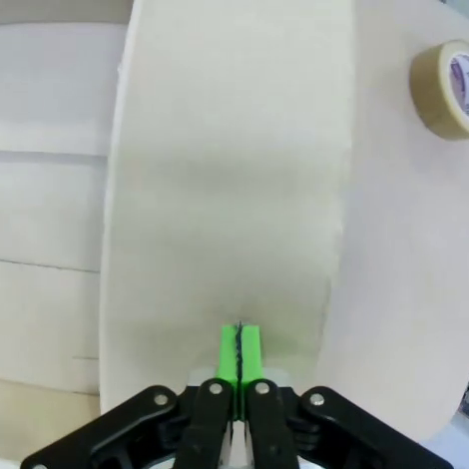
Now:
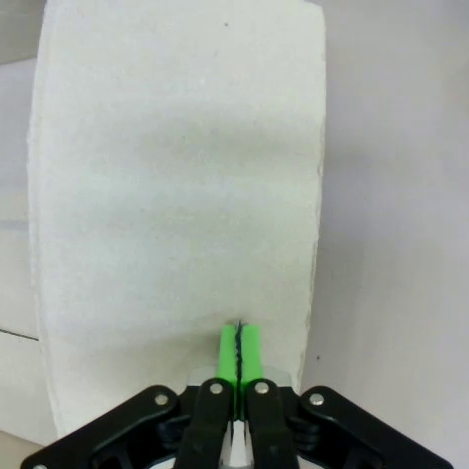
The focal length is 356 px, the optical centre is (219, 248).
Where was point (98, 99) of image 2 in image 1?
[182, 50]
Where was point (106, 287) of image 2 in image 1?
[175, 170]
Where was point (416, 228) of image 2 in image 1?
[349, 179]
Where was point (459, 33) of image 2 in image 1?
[387, 48]
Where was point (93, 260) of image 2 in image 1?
[169, 151]
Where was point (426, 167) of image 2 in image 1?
[357, 137]
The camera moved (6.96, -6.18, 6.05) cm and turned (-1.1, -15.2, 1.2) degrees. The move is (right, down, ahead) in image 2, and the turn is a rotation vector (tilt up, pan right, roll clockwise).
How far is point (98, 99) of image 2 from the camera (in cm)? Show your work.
In image 1: (182, 50)
Lens distortion: too large to triangulate
Depth by eye ≈ 11.9 cm
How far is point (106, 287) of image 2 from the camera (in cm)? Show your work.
In image 1: (175, 170)
Lens distortion: too large to triangulate
Depth by eye ≈ 13.1 cm
